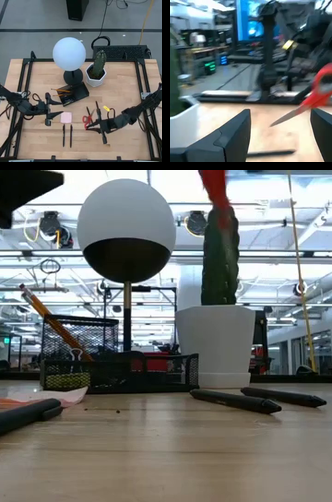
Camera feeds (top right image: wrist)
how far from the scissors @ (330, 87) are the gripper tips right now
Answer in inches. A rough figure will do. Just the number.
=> 6
